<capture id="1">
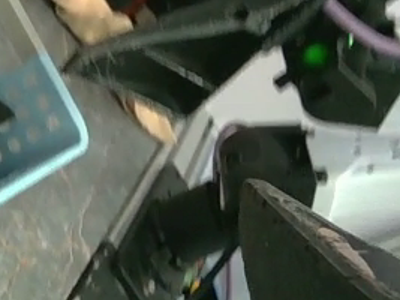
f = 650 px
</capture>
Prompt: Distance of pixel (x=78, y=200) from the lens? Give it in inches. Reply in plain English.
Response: The camera's distance to pixel (x=78, y=200) comes out to 20.1in.

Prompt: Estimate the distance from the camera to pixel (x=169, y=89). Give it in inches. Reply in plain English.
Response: The distance from the camera to pixel (x=169, y=89) is 12.6in.

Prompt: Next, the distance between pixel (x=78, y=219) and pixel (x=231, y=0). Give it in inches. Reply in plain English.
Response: Pixel (x=78, y=219) and pixel (x=231, y=0) sit about 10.2in from each other.

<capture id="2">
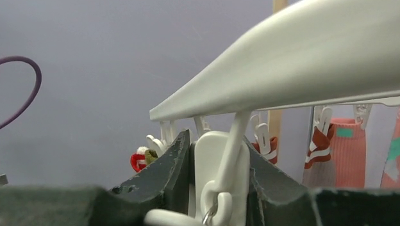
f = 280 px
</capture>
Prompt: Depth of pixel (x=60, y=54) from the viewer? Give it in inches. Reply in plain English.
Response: From where the picture was taken, pixel (x=60, y=54) is about 27.3in away.

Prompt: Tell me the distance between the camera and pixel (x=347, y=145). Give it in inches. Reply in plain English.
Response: The distance between the lens and pixel (x=347, y=145) is 14.9in.

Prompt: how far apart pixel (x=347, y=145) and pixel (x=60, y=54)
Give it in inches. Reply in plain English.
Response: distance from pixel (x=347, y=145) to pixel (x=60, y=54) is roughly 26.0in

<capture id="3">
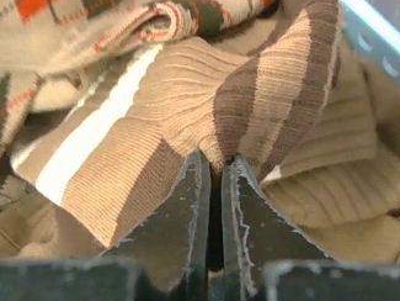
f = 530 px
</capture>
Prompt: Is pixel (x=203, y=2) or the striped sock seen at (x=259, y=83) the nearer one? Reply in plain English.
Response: Checking pixel (x=203, y=2) against the striped sock seen at (x=259, y=83), the one with less depth is the striped sock seen at (x=259, y=83).

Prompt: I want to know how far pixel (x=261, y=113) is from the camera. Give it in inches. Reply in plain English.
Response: Measured from the camera, pixel (x=261, y=113) is 5.7in away.

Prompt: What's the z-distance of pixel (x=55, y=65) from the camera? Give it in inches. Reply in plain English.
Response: The distance between the lens and pixel (x=55, y=65) is 10.4in.

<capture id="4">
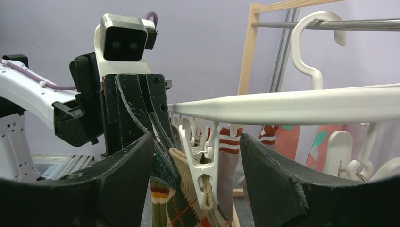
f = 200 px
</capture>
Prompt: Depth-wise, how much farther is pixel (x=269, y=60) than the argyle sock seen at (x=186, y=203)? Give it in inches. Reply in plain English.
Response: The range offset of pixel (x=269, y=60) beyond the argyle sock seen at (x=186, y=203) is 23.3in.

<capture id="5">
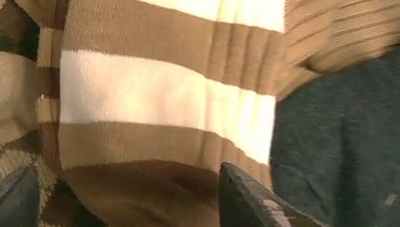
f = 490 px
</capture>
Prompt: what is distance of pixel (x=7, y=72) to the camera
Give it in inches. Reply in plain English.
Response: The camera is separated from pixel (x=7, y=72) by 6.6in.

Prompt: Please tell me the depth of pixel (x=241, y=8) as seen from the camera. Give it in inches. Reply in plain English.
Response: The camera's distance to pixel (x=241, y=8) comes out to 6.9in.

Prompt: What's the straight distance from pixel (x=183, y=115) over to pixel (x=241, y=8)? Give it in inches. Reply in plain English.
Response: Measured point to point, pixel (x=183, y=115) and pixel (x=241, y=8) are 1.7in apart.

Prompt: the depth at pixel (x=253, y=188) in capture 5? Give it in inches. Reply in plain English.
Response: The estimated depth of pixel (x=253, y=188) in capture 5 from the camera is 4.9in.

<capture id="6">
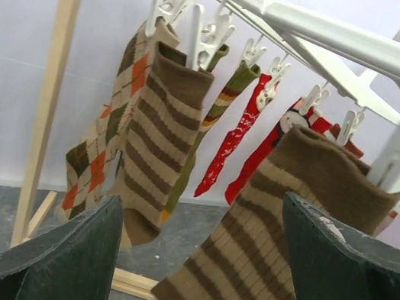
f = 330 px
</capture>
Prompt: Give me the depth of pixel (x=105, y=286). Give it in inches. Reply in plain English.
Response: Relative to the camera, pixel (x=105, y=286) sits at a depth of 4.8in.

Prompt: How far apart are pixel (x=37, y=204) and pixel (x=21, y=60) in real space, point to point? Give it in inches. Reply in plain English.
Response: Going straight from pixel (x=37, y=204) to pixel (x=21, y=60) covers 10.1in.

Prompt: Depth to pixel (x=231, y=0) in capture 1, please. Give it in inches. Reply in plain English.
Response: The distance from the camera to pixel (x=231, y=0) in capture 1 is 11.7in.

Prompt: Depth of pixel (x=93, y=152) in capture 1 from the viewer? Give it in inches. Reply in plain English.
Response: Looking through the camera, pixel (x=93, y=152) in capture 1 is about 22.2in away.

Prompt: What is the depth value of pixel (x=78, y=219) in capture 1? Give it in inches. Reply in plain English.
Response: Looking through the camera, pixel (x=78, y=219) in capture 1 is about 19.6in away.

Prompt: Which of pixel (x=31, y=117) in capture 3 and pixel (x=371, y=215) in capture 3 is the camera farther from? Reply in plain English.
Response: Comparing pixel (x=31, y=117) in capture 3 with pixel (x=371, y=215) in capture 3, the object at greater depth is pixel (x=31, y=117) in capture 3.

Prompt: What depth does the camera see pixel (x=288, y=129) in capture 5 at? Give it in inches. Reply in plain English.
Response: From the lens, pixel (x=288, y=129) in capture 5 is about 7.4in away.

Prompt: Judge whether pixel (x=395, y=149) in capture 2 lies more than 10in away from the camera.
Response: Yes

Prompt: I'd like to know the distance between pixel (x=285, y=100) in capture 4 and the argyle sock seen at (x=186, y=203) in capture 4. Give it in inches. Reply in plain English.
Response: The argyle sock seen at (x=186, y=203) in capture 4 lies at a distance from pixel (x=285, y=100) in capture 4 of about 4.9in.

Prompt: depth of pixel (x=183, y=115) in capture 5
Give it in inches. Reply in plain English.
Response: Seen from the camera, pixel (x=183, y=115) in capture 5 lies at a depth of 6.4in.

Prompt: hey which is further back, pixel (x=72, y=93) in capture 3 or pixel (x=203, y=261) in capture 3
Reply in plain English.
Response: Between pixel (x=72, y=93) in capture 3 and pixel (x=203, y=261) in capture 3, the object deeper in the scene is pixel (x=72, y=93) in capture 3.

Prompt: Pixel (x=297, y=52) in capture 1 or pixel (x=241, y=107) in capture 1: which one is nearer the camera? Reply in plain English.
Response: Between pixel (x=297, y=52) in capture 1 and pixel (x=241, y=107) in capture 1, the one more in the foreground is pixel (x=297, y=52) in capture 1.

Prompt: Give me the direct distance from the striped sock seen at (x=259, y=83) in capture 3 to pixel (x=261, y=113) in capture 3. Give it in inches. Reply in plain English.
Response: The Euclidean distance from the striped sock seen at (x=259, y=83) in capture 3 to pixel (x=261, y=113) in capture 3 measures 0.3in.

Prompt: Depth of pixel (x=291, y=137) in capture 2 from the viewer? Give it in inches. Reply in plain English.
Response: The camera's distance to pixel (x=291, y=137) in capture 2 comes out to 31.4in.

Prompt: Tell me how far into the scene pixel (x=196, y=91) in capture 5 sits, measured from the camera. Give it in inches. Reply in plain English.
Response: From where the picture was taken, pixel (x=196, y=91) in capture 5 is about 6.6in away.

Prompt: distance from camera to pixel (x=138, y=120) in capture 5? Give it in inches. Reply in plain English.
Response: Pixel (x=138, y=120) in capture 5 sits 6.2in from the camera.

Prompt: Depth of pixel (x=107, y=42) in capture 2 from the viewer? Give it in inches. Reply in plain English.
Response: The distance between the lens and pixel (x=107, y=42) in capture 2 is 27.1in.

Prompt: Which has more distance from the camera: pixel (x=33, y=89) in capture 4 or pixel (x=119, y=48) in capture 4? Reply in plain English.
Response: Of pixel (x=119, y=48) in capture 4 and pixel (x=33, y=89) in capture 4, the camera is farther from pixel (x=33, y=89) in capture 4.

